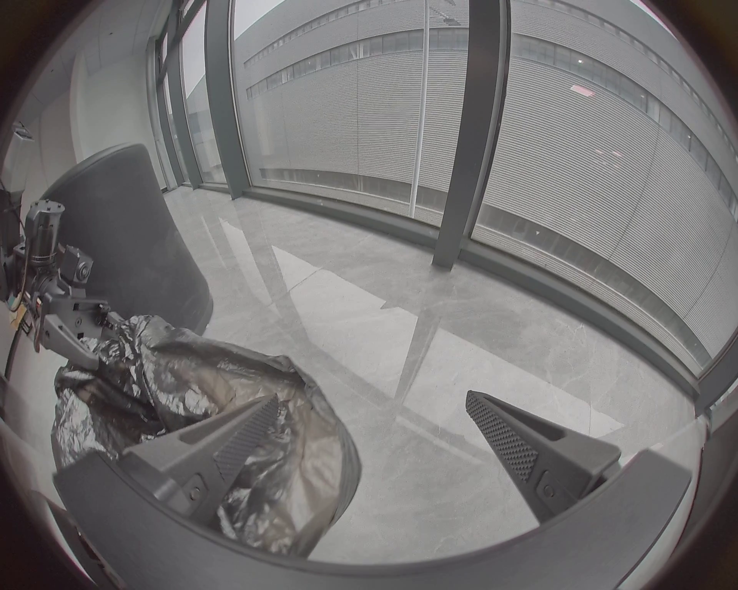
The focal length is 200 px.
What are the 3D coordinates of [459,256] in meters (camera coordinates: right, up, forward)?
(0.291, 0.127, 0.591)

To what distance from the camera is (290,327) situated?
425 millimetres

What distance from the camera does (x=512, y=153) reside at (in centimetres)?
36.5

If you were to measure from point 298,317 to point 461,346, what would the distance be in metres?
0.364

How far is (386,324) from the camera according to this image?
0.428 metres

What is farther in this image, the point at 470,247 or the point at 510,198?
the point at 470,247

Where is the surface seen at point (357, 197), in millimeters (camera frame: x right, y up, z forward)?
(-45, 416, 788)

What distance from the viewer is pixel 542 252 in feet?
1.510

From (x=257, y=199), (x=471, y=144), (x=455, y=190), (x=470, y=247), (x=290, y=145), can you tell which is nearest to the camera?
(x=471, y=144)

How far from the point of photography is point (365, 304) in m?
0.472

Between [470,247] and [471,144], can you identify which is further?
[470,247]

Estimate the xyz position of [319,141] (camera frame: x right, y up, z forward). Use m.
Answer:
(-0.210, 0.661, 0.705)

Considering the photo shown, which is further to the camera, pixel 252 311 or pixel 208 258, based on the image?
pixel 208 258

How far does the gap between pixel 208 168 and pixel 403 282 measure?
2.461 meters

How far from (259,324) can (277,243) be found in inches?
14.97

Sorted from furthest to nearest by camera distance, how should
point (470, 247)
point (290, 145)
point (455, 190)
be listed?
point (290, 145), point (470, 247), point (455, 190)

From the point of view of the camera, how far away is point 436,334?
405 millimetres

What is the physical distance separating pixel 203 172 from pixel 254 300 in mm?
2445

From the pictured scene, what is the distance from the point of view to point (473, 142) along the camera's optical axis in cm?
34.0

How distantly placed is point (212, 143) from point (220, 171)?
0.950ft

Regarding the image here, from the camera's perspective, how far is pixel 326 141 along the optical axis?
68.7cm

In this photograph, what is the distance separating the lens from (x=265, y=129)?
0.816 meters

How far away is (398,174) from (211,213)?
1194 millimetres
